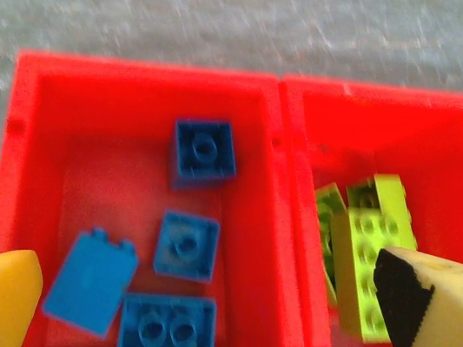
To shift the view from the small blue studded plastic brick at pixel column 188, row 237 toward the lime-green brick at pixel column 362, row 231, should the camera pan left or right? right
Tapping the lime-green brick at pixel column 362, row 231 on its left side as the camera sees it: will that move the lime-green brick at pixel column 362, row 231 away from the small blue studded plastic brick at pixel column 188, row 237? yes
